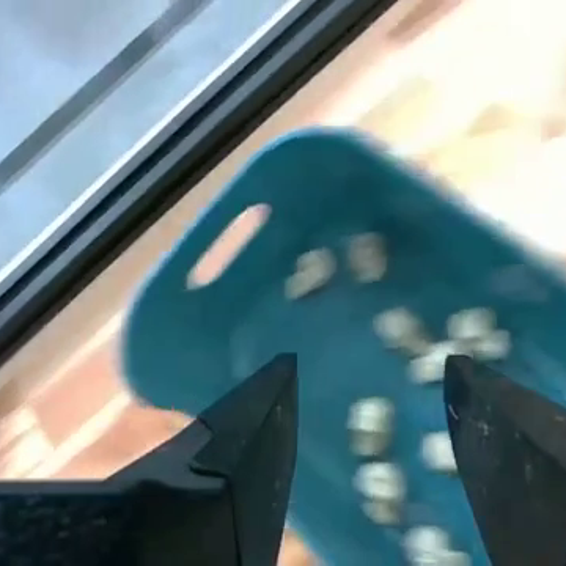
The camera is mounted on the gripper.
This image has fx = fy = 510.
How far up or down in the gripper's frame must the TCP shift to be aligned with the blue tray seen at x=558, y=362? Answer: 2.5 cm down
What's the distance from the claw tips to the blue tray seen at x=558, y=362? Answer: approximately 8.8 cm
